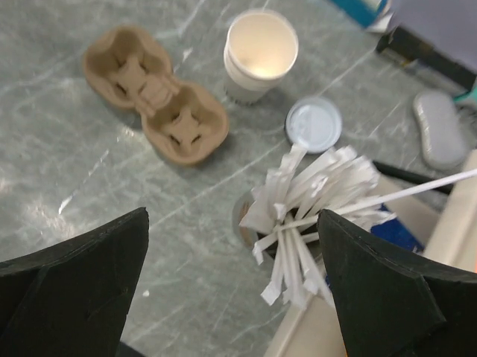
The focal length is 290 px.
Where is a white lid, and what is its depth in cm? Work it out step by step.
Position in the image: (315, 125)
Opposite edges: (291, 109), (338, 139)
Size in the image = sqrt((338 - 291)^2 + (139 - 109)^2) = 56 px
Actual size ≈ 9.2 cm
Distance = focal length * actual size / size in the image = 290 * 9.2 / 56 = 47.6 cm
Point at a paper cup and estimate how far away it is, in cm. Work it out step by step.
Position in the image: (261, 48)
Opposite edges: (223, 56), (297, 56)
Size in the image = 297 - 223 = 74 px
Actual size ≈ 9.1 cm
Distance = focal length * actual size / size in the image = 290 * 9.1 / 74 = 35.7 cm
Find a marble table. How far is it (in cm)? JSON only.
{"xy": [74, 193], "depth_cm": 43.0}
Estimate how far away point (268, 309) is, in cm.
46.8
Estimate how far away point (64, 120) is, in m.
0.437
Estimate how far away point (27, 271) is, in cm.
6.8
